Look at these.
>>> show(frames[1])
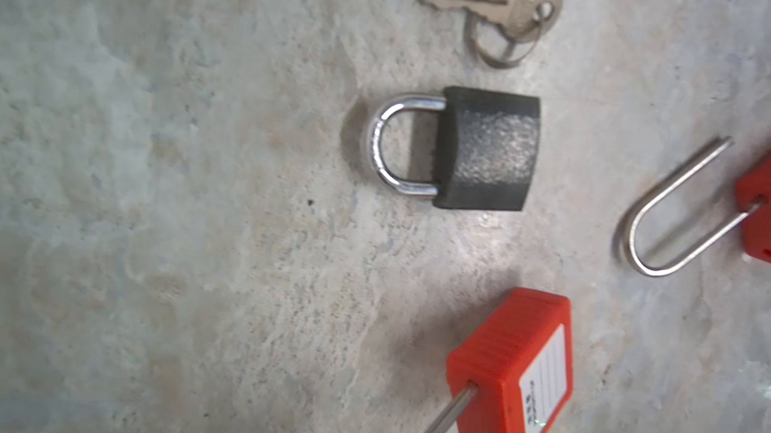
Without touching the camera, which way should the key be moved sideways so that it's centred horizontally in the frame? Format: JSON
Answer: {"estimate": "left"}
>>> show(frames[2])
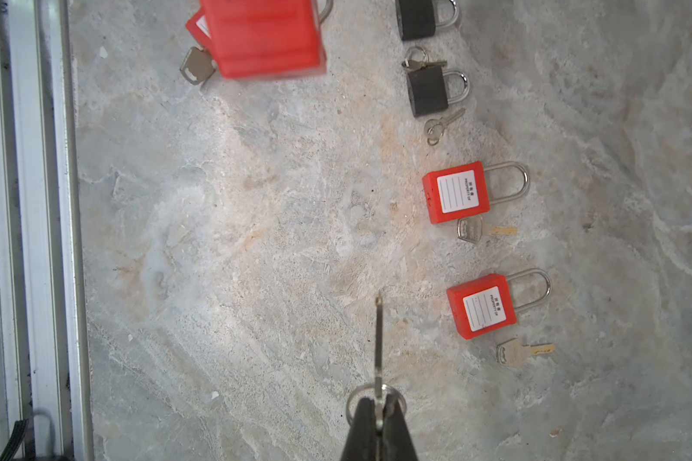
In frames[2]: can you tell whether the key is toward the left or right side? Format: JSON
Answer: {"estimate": "right"}
